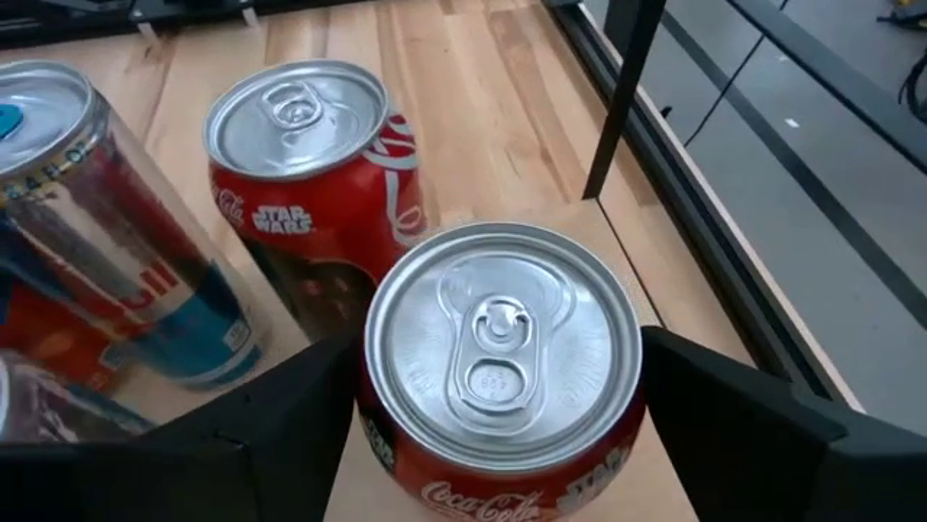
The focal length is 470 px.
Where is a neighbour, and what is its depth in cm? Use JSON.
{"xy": [312, 189], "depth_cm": 12.9}
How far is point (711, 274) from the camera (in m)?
0.291
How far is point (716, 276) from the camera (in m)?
0.287
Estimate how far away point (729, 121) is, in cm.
164.7
